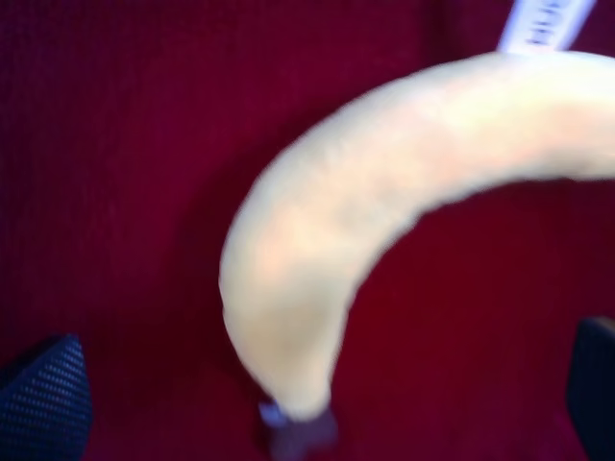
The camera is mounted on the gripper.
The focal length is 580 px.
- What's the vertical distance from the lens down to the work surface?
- The lens's height over the work surface is 22.0 centimeters.
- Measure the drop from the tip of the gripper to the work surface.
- To bring its tips level with the work surface, the hand must descend 10.2 centimeters.
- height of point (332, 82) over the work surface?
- Relative to the work surface, the height of point (332, 82) is 0.0 centimeters.
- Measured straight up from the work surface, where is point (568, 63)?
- Relative to the work surface, the height of point (568, 63) is 3.1 centimeters.
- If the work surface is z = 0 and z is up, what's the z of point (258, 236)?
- Relative to the work surface, the height of point (258, 236) is 3.0 centimeters.
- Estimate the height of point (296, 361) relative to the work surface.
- Measured up from the work surface, point (296, 361) is at 2.7 centimeters.
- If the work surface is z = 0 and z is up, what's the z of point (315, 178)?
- Point (315, 178) is 3.1 centimeters above the work surface.
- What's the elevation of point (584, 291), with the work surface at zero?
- Measured up from the work surface, point (584, 291) is at 0.0 centimeters.
